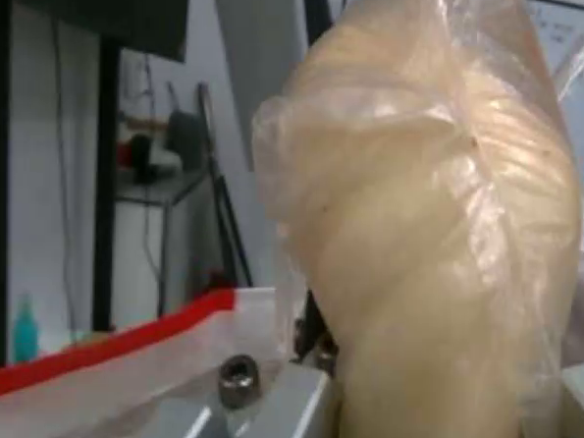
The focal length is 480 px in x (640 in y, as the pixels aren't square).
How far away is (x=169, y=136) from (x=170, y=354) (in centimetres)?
231.8

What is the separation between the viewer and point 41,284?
1174mm

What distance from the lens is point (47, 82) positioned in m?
1.14

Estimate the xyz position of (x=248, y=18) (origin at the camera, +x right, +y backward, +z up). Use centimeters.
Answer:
(-14.3, -171.8, 51.7)

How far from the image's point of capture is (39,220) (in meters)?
1.15

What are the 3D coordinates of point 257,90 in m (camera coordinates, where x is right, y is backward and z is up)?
(-0.120, -1.816, 0.349)

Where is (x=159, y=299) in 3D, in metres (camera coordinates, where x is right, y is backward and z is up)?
(-0.498, -1.921, -0.233)

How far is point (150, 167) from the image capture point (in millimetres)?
2078

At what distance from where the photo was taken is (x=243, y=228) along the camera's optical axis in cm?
304.7

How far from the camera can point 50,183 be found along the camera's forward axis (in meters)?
1.19

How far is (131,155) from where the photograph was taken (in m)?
2.02

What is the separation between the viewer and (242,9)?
1729 millimetres

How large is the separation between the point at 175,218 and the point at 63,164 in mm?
799

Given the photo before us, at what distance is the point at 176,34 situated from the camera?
149.8 centimetres

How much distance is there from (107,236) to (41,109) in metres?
0.38
